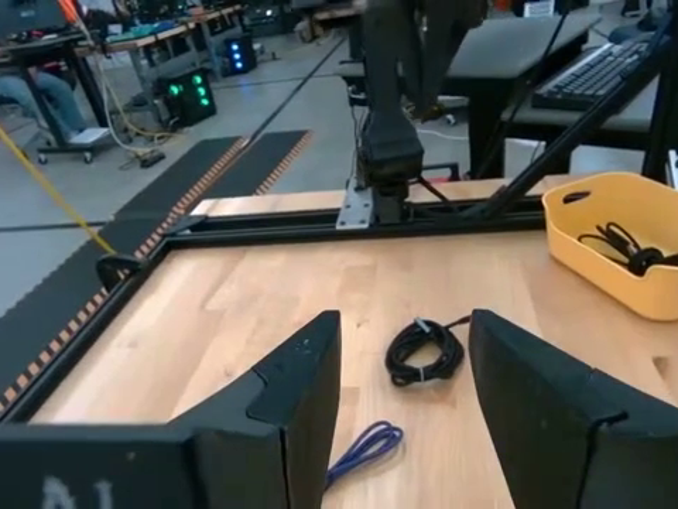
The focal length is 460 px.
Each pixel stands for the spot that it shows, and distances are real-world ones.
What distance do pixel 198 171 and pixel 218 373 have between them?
3.264 meters

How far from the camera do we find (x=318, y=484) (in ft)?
0.270

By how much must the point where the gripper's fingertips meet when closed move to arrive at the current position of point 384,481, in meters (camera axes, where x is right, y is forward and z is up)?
(0.021, 0.257, -0.163)

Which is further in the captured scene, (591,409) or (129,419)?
(129,419)

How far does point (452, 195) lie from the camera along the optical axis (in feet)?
2.515

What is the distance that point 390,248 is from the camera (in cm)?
66.2

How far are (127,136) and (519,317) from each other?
4843 millimetres

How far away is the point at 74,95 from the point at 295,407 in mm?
5172

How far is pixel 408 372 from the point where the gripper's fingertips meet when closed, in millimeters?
339

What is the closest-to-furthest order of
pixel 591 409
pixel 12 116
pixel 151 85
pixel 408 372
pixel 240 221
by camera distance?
pixel 591 409
pixel 408 372
pixel 240 221
pixel 151 85
pixel 12 116

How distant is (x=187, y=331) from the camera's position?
57.6 cm

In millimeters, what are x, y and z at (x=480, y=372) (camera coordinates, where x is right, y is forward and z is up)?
(30, 95, -25)

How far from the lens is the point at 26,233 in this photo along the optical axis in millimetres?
3070

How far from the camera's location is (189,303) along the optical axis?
0.626 m

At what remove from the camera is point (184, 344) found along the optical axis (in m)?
0.555

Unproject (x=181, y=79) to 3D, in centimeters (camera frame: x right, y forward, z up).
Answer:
(-159.8, 474.2, 177.6)

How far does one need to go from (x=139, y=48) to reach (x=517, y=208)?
191.85 inches

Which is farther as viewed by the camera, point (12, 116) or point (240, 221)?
point (12, 116)

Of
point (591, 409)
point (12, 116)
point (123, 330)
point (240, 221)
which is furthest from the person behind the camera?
point (12, 116)

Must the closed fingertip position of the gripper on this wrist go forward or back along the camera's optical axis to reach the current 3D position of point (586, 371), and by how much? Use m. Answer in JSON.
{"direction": "back", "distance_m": 0.037}

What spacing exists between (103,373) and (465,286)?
43.8 cm

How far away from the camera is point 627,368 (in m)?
0.415

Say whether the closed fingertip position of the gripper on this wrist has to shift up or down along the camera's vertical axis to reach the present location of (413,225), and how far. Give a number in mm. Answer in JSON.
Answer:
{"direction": "up", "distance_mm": 63}

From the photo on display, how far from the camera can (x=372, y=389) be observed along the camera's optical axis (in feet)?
1.476

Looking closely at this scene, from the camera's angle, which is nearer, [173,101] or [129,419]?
[129,419]

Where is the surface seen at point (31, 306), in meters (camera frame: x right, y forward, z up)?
(-1.490, 2.282, -0.251)

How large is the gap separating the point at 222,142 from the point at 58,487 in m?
4.323
